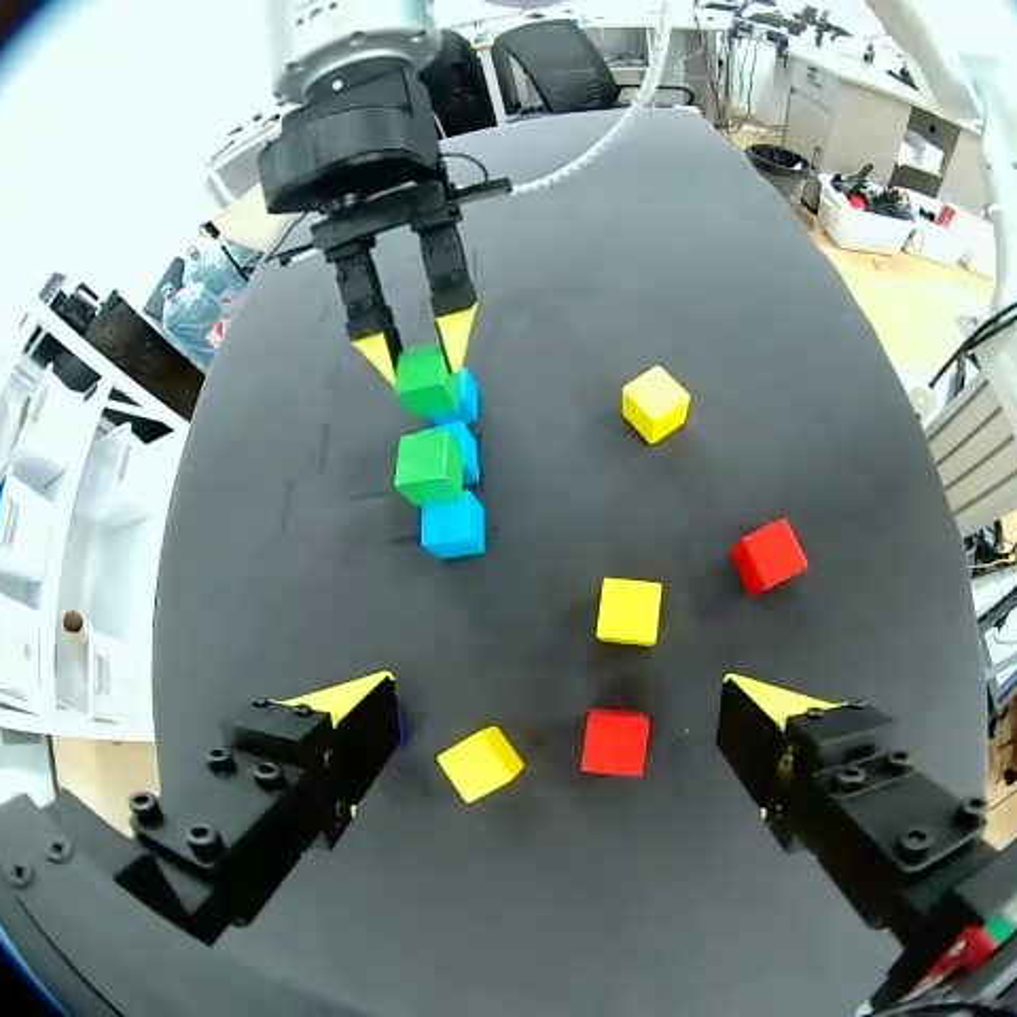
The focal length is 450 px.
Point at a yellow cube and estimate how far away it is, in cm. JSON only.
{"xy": [655, 403], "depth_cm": 25.1}
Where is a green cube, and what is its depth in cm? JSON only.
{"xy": [431, 465], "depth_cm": 22.6}
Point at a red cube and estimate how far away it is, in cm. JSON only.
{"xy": [770, 556], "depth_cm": 21.3}
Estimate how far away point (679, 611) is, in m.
0.240
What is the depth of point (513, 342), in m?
0.322
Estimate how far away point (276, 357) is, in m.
0.371
